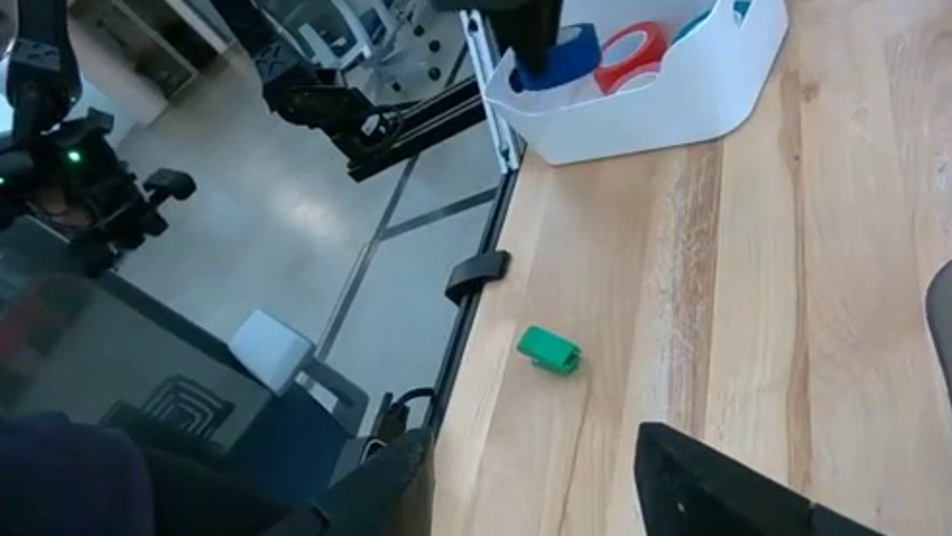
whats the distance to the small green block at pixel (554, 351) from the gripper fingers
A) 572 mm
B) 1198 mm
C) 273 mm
C

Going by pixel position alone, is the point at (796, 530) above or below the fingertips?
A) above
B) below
B

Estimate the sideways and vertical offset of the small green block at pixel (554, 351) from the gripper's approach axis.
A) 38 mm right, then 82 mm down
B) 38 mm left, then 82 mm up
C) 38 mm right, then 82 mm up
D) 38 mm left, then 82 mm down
A

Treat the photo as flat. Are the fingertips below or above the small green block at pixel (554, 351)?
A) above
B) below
B

